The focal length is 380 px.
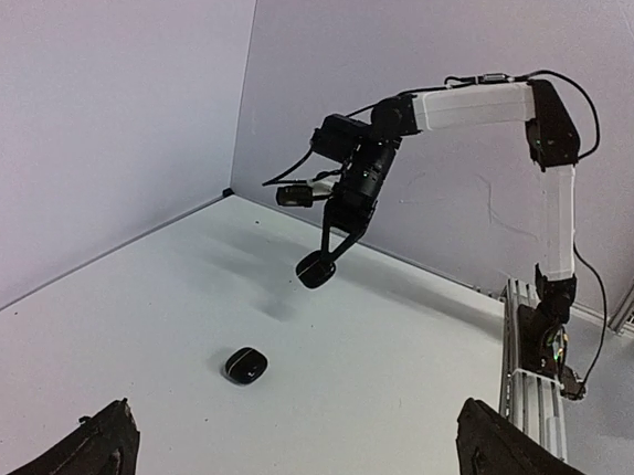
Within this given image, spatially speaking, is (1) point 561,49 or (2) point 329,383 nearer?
(2) point 329,383

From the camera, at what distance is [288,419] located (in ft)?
1.37

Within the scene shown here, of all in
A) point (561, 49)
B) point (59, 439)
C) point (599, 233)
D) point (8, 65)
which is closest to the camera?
point (59, 439)

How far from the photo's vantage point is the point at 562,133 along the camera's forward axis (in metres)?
0.43

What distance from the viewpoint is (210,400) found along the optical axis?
41.4 cm

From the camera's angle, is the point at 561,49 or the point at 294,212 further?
the point at 294,212

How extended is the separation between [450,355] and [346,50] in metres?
0.63

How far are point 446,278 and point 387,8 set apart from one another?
2.006 ft

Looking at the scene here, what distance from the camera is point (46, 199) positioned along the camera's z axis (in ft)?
1.58

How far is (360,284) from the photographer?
0.71 m

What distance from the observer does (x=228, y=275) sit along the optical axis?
2.120ft

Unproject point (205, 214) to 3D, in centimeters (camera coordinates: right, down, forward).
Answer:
(-25.2, -5.1, 82.7)

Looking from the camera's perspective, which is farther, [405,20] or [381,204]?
[381,204]

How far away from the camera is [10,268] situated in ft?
1.47

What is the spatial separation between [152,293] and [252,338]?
0.599 feet

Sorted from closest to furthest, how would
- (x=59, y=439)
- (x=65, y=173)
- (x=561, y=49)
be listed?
(x=59, y=439) < (x=65, y=173) < (x=561, y=49)

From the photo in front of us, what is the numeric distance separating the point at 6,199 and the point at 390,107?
1.877ft

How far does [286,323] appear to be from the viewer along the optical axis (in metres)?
0.57

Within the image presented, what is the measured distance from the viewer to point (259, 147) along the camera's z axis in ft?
2.97

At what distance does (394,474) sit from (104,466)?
1.279 feet

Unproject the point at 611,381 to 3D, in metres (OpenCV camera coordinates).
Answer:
(0.572, 0.277, 0.536)

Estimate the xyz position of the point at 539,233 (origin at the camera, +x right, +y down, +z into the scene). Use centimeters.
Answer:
(48.7, -0.7, 72.4)

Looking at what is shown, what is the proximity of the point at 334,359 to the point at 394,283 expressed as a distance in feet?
0.85
